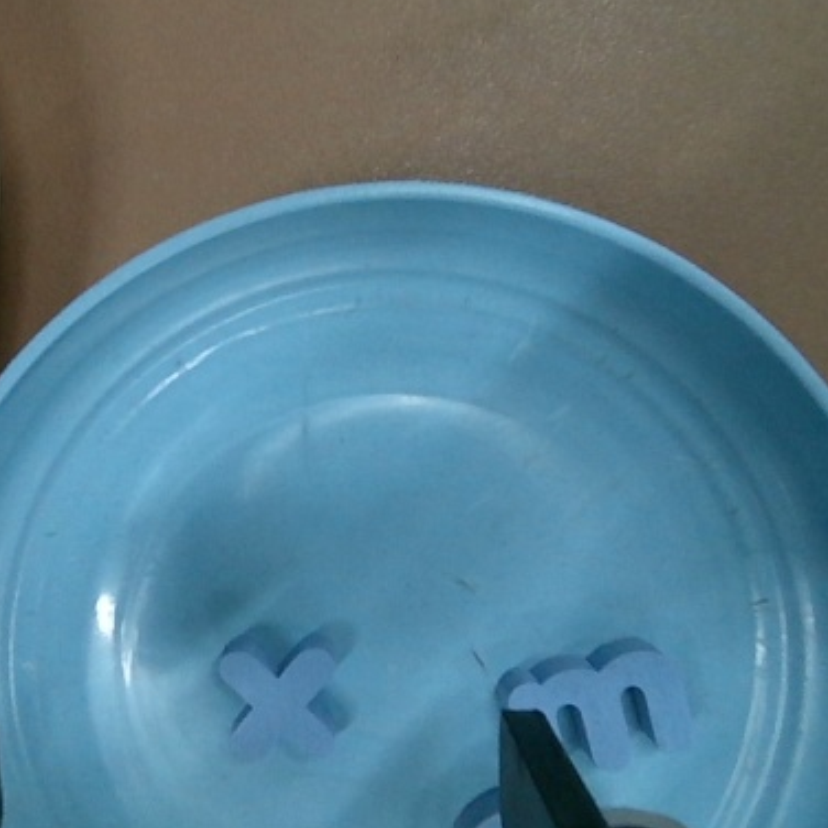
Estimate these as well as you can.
Is the plate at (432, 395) located on the left relative to the gripper in this image?
no
if the hand moves 0.46 inches straight ahead, does it still fall short of the plate
yes
Teleop check: in the wrist view, should I jog up or down to line up with the plate, and how far?
up: 2.4 inches
